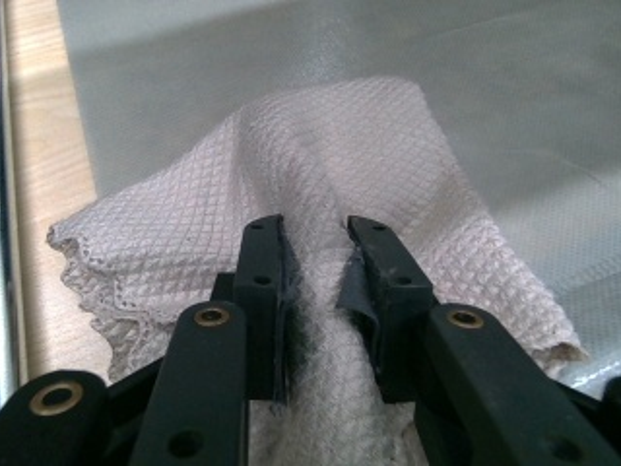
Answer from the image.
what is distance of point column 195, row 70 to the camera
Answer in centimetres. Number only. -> 16.9
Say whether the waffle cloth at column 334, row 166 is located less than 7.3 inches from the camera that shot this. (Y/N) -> Y
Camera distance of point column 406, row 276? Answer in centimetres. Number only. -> 8.3
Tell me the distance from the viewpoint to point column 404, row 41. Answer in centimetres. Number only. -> 18.9
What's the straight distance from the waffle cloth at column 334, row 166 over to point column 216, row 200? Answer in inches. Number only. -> 1.6
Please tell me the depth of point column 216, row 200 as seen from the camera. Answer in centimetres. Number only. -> 11.7
